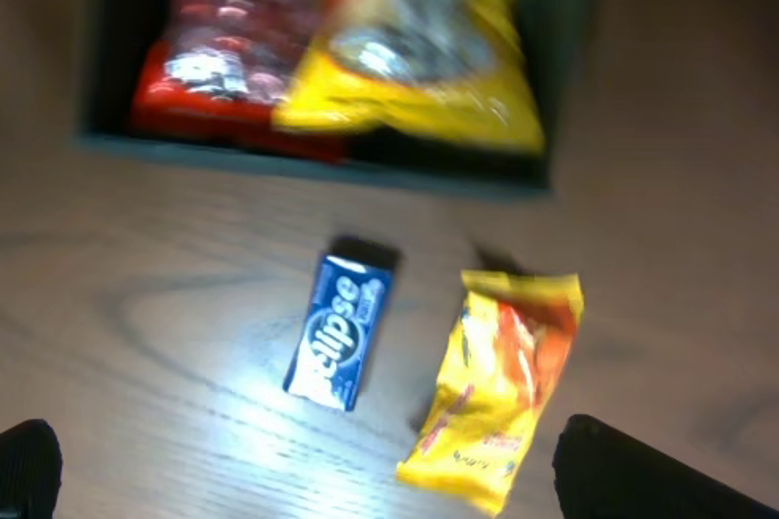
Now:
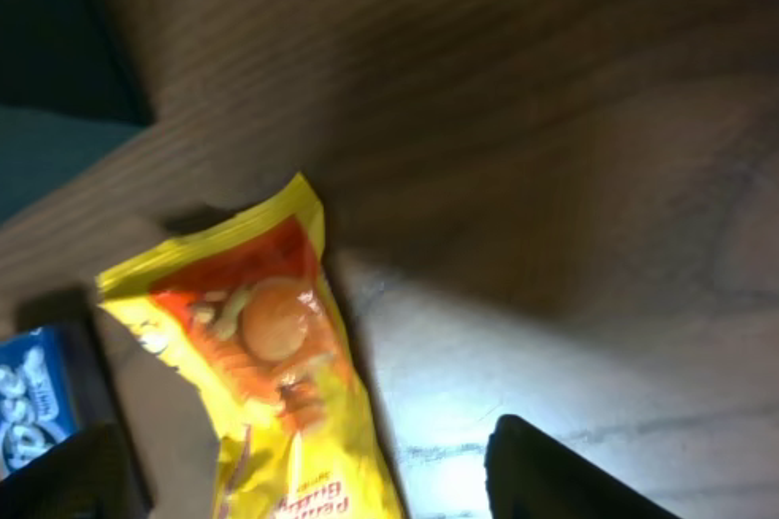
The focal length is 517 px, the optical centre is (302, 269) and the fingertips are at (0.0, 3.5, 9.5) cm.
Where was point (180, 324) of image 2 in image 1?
[498, 323]
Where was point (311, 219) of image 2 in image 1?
[577, 308]
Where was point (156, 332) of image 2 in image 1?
[481, 319]
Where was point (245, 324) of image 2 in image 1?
[538, 343]
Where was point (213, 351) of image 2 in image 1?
[511, 346]
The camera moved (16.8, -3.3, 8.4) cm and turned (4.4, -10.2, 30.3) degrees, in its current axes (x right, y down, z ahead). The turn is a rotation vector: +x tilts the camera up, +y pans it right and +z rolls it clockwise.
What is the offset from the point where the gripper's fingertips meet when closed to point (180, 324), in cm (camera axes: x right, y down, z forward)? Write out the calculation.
Same point in image 1: (498, 323)
Lens distortion: small
Without the rotation = (498, 323) rotated by (-4.4, 10.2, -30.3) degrees = (620, 226)
Parallax in x = 620 − 180 = 440 px
Pixels from centre = 620 − 302 = 318 px
Depth = (focal length × move right − pixels from centre × move ahead) ÷ parallax = (517 × 16.8 − 318 × 8.4) ÷ 440 = (8685.6 − 2671.2) ÷ 440 = 6014.4 ÷ 440 = 13.7 cm
Right of the camera = (x − centre x) × depth ÷ focal length = (180 − 302) × 13.7 ÷ 517 = -3.2 cm
Down from the camera = (y − centre y) × depth ÷ focal length = (324 − 269) × 13.7 ÷ 517 = 1.5 cm
From the fingertips = (right, down, depth) − fingertips = (-3.2, 1.5, 13.7) − (0.0, 3.5, 9.5) = (-3.2, -2.0, 4.2) cm
Between the fingers? no
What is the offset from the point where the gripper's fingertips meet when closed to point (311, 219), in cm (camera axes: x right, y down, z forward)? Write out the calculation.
Same point in image 1: (577, 308)
Lens distortion: small
Without the rotation = (577, 308) rotated by (-4.4, 10.2, -30.3) degrees = (694, 166)
Parallax in x = 694 − 311 = 383 px
Pixels from centre = 694 − 302 = 392 px
Depth = (focal length × move right − pixels from centre × move ahead) ÷ parallax = (517 × 16.8 − 392 × 8.4) ÷ 383 = (8685.6 − 3292.8) ÷ 383 = 5392.8 ÷ 383 = 14.1 cm
Right of the camera = (x − centre x) × depth ÷ focal length = (311 − 302) × 14.1 ÷ 517 = 0.2 cm
Down from the camera = (y − centre y) × depth ÷ focal length = (219 − 269) × 14.1 ÷ 517 = -1.4 cm
From the fingertips = (right, down, depth) − fingertips = (0.2, -1.4, 14.1) − (0.0, 3.5, 9.5) = (0.2, -4.9, 4.6) cm
Between the fingers? no
